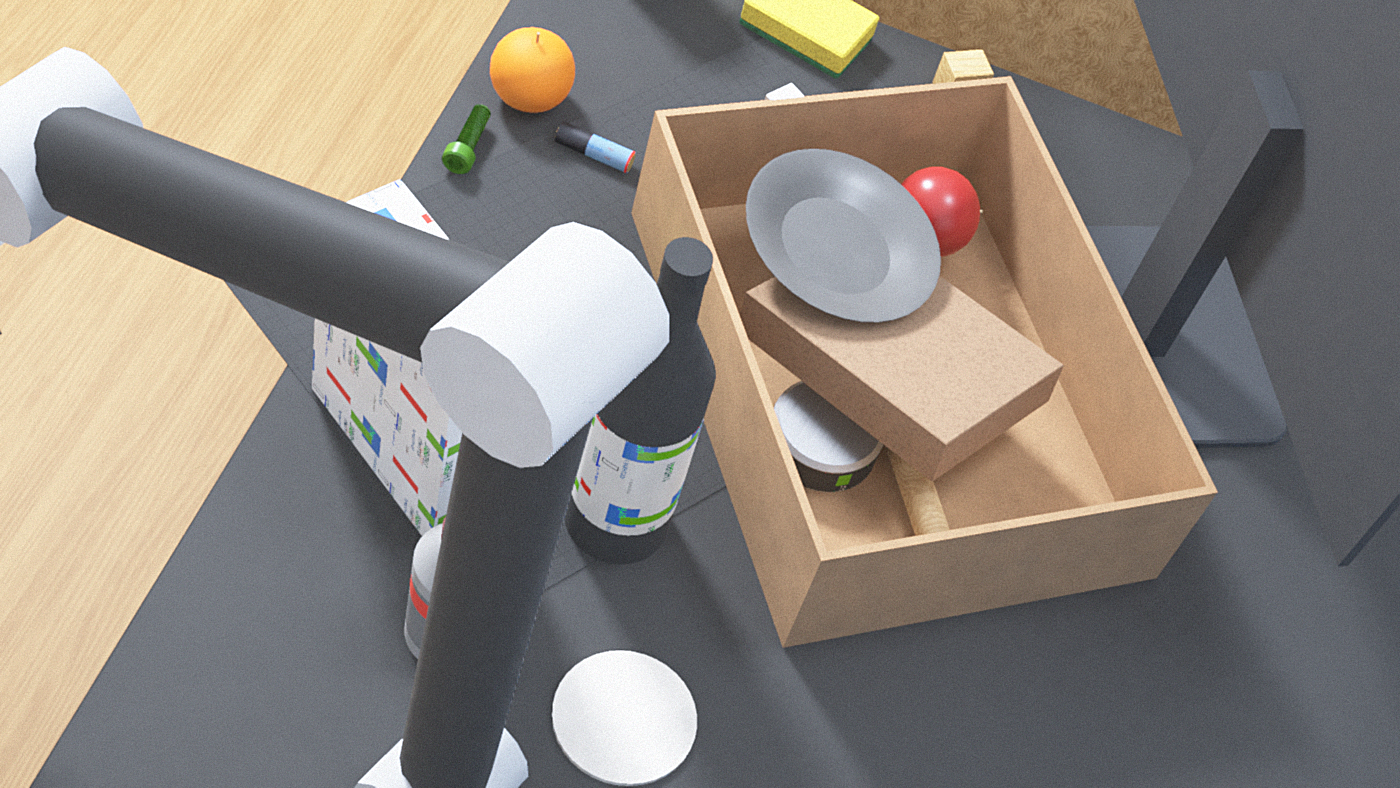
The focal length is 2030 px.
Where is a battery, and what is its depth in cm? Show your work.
Pixel: (595, 147)
Endpoints: (557, 130), (632, 163)
Size in the image = √((632 - 557)² + (163 - 130)²) = 82 px
Physical size ≈ 6.7 cm
Distance = focal length · physical size / size in the image = 2030 · 6.7 / 82 = 165.9 cm
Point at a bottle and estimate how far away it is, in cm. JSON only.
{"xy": [648, 428], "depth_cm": 130.6}
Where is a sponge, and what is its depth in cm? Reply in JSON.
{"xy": [813, 29], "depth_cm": 175.3}
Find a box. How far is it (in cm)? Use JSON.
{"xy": [909, 370], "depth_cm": 146.5}
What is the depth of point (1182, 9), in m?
1.600
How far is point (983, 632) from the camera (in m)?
1.466
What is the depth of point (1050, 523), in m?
1.386
